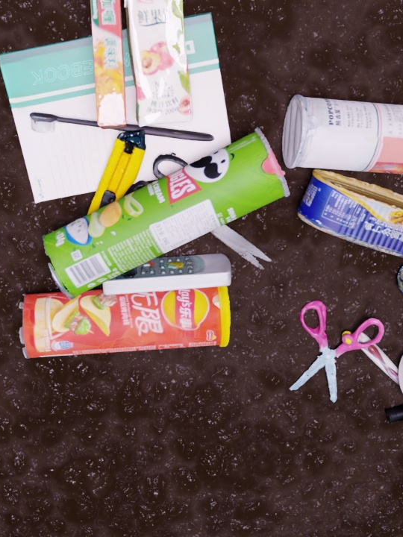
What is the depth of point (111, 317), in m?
0.690
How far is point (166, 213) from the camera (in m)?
0.624
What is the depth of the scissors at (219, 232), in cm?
72.0
